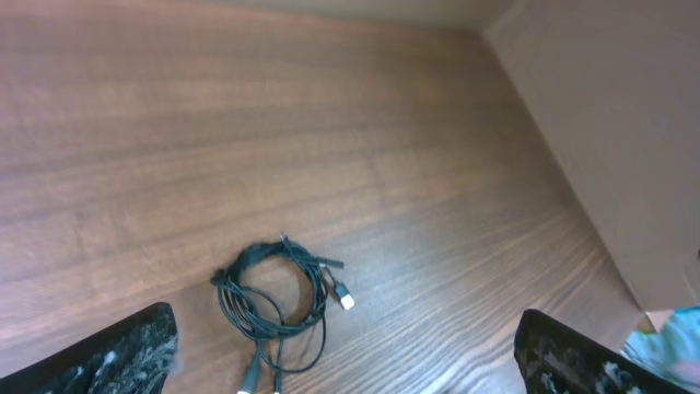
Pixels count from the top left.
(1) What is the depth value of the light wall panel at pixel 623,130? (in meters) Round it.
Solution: 0.75 meters.
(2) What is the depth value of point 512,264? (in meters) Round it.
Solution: 0.63 meters.
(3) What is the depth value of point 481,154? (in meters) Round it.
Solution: 0.71 meters.
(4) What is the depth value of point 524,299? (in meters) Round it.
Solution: 0.61 meters.
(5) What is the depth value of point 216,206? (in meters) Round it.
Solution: 0.41 meters.
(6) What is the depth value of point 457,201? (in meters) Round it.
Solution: 0.62 meters.
